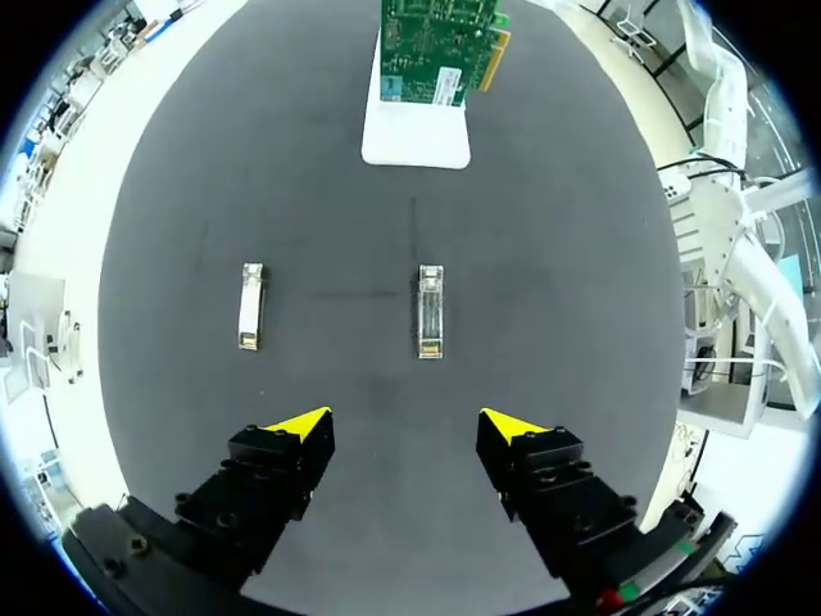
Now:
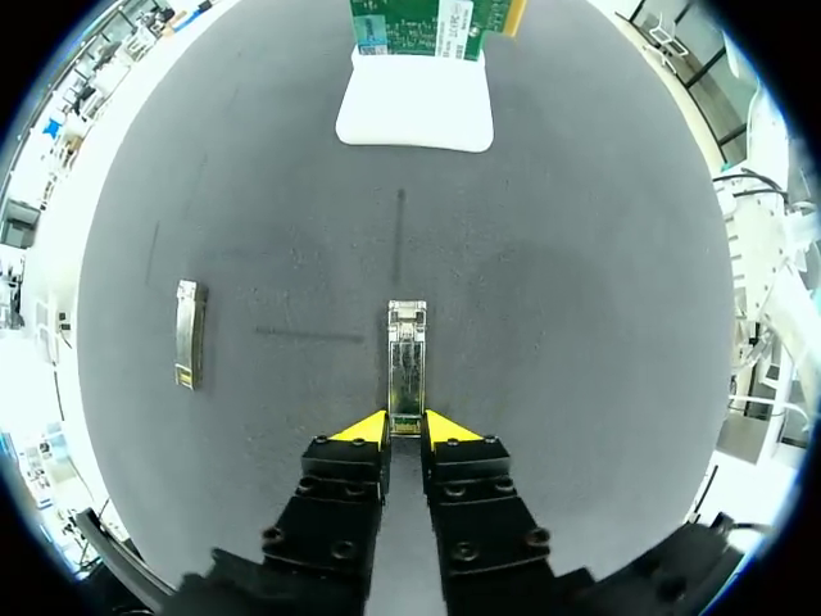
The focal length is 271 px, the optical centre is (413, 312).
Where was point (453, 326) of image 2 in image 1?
[454, 282]
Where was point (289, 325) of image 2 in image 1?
[340, 289]
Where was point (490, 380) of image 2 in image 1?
[481, 317]
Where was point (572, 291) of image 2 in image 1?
[531, 258]
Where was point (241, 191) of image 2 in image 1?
[288, 196]
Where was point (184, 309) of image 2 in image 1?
[249, 286]
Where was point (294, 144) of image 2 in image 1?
[328, 161]
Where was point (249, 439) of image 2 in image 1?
[305, 384]
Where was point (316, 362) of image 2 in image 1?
[362, 313]
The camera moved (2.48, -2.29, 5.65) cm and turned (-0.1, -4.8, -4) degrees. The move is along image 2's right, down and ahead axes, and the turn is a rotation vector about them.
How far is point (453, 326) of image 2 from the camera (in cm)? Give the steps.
Match in image 1: (454, 282)
Lens distortion: small
Corrected for the turn = (454, 282) rotated by (0.1, 4.8, 4) degrees = (480, 285)
Disparity in y = 285 - 326 = -41 px
Pixels from centre = 285 - 312 = -27 px
Depth = (focal length * move down - pixels from centre * move ahead) / disparity = (271 * (-2.29) - (-27) * 5.65) / (-41) = (-620.59 - (-152.55)) / (-41) = -468.04 / (-41) = 11.4 cm
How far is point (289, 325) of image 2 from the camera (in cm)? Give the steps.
Match in image 1: (340, 289)
Lens distortion: too large to triangulate
Depth ~ 11.1 cm
